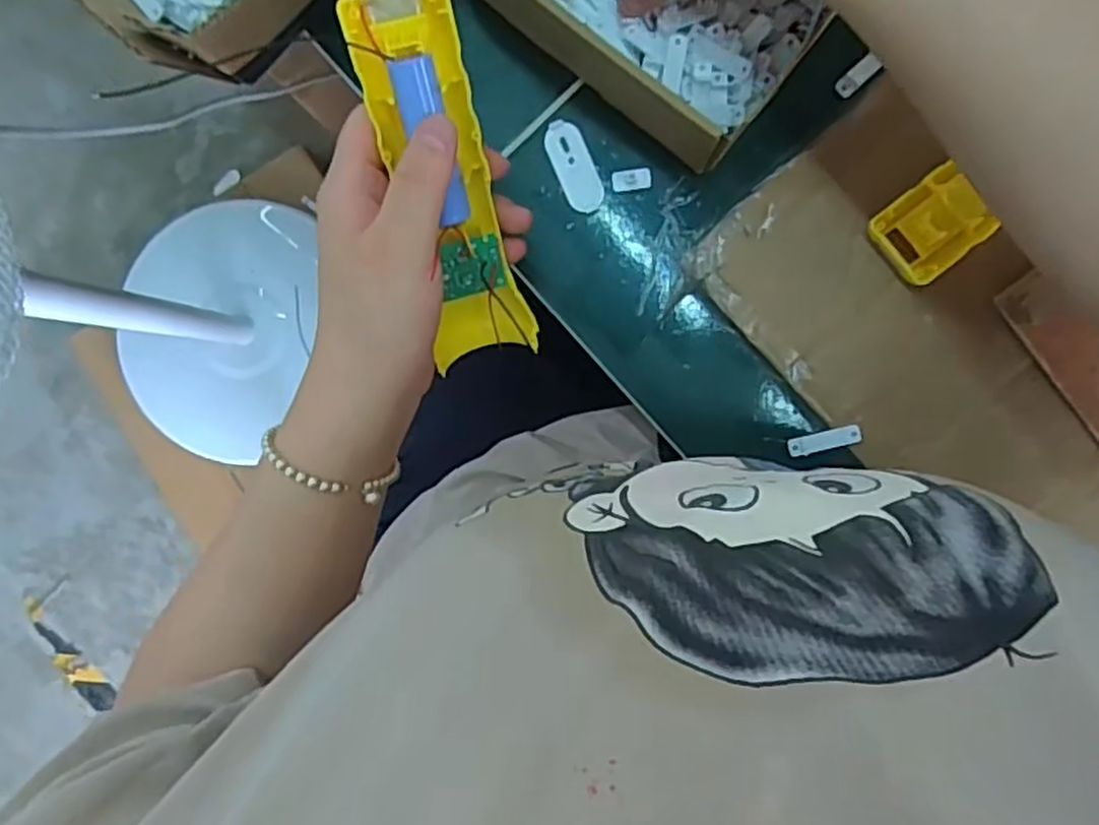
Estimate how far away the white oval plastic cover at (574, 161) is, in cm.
40.1
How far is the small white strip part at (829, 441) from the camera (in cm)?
40.3
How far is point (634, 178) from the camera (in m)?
0.398
